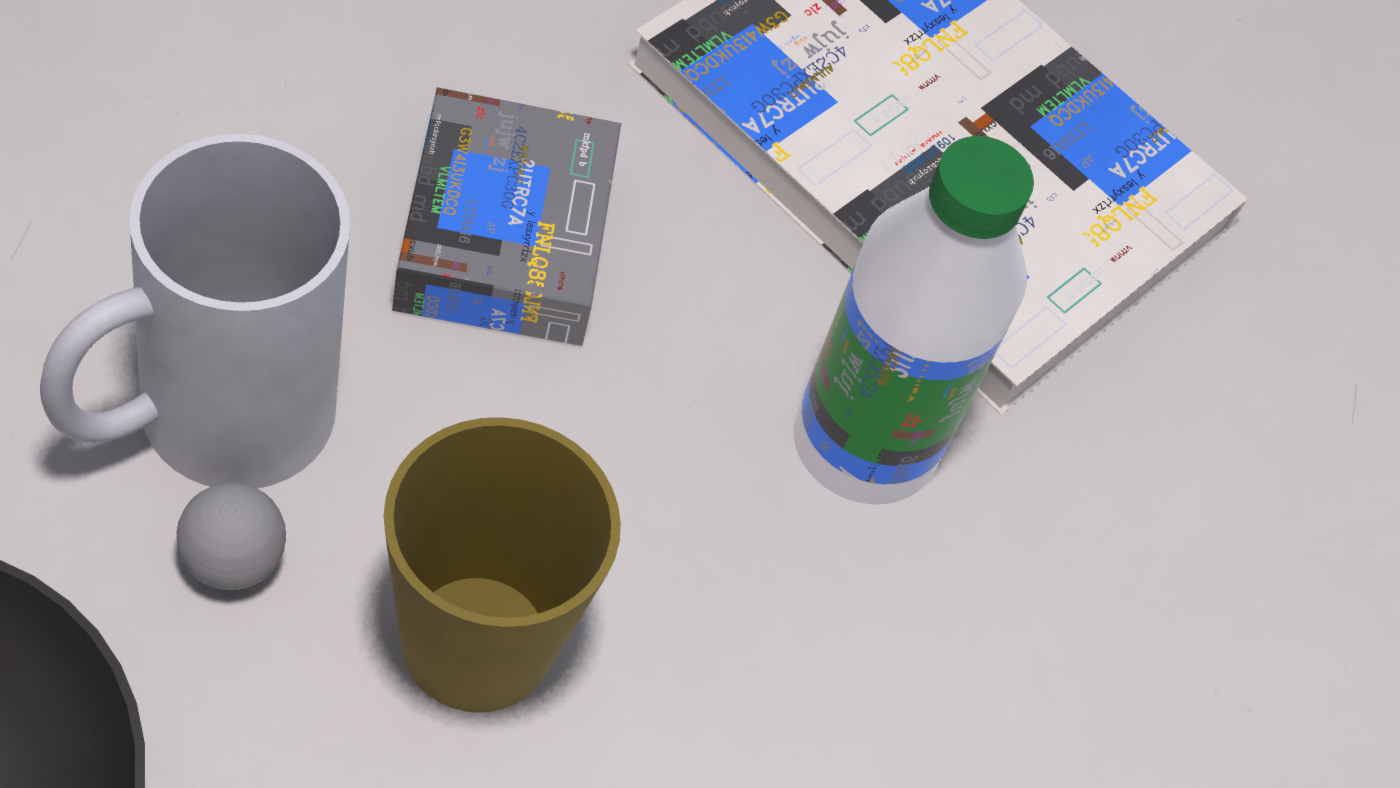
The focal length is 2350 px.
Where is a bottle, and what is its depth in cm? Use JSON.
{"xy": [917, 327], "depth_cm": 74.9}
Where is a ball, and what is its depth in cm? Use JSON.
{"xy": [231, 536], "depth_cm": 75.6}
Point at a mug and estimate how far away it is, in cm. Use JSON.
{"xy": [213, 354], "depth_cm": 73.0}
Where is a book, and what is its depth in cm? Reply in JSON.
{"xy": [919, 87], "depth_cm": 92.2}
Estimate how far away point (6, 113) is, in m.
0.867
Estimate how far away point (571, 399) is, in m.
0.844
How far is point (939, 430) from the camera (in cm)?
80.5
